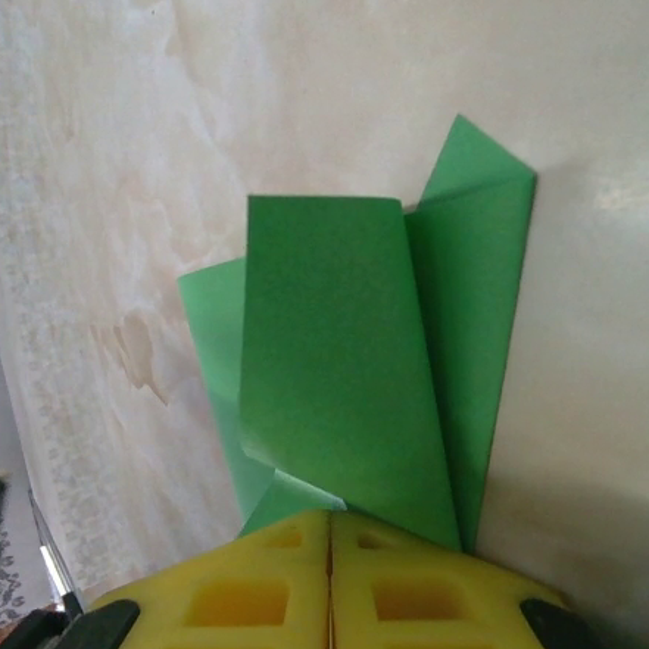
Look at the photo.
How wide is the green paper at (x=339, y=411), for grasping purposes? Tell me briefly.

For the green paper at (x=339, y=411), the width is 0.022 m.

Checking: how far is the green paper at (x=339, y=411) from my camera right now? Answer in a sentence.

The distance between the camera and the green paper at (x=339, y=411) comes out to 0.068 m.

